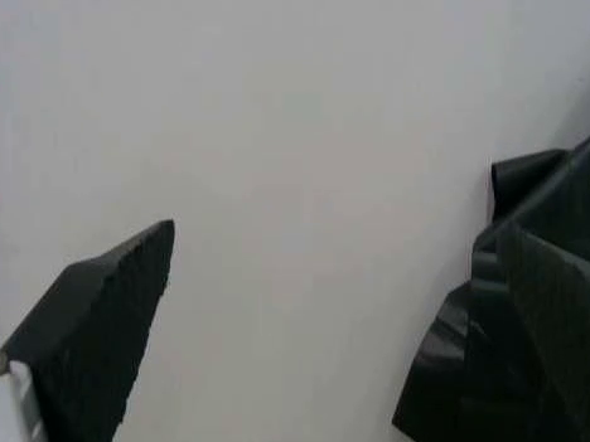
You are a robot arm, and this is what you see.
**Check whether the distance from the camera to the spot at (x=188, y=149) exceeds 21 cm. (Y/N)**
Y

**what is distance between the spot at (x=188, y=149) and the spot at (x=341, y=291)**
21.2 cm

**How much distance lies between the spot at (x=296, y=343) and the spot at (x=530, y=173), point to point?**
28.9 cm

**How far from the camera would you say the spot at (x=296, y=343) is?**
47.3 cm

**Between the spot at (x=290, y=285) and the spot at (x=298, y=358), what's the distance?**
6.6 cm

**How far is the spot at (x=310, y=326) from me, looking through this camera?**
47.0 cm

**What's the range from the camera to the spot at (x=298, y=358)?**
47.4 cm

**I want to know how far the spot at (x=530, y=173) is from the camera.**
42.7 cm

